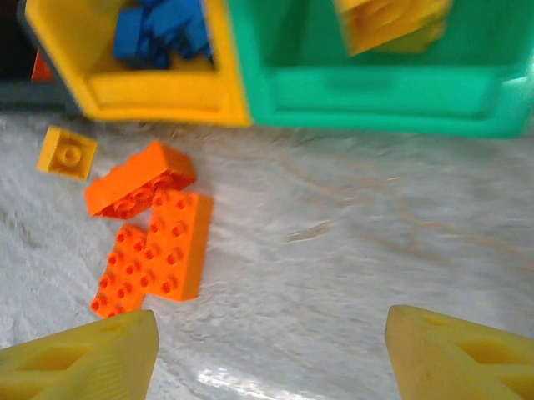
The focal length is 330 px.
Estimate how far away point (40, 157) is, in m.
0.23
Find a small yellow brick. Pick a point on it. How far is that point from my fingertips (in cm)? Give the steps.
Where the fingertips would meet: at (271, 323), depth ≈ 9.3 cm
Small yellow brick: at (67, 152), depth ≈ 23.6 cm
Forward = object depth − fingertip depth = 23.6 − 9.3 = 14.3 cm
Right of the fingertips ≈ -14.8 cm
Down from the fingertips ≈ -7.0 cm
Total distance = √(forward² + right² + down²) = √(14.3² + (-14.8)² + (-7.0)²) = 21.7 cm
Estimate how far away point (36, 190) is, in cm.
27.2
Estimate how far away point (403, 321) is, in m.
0.08
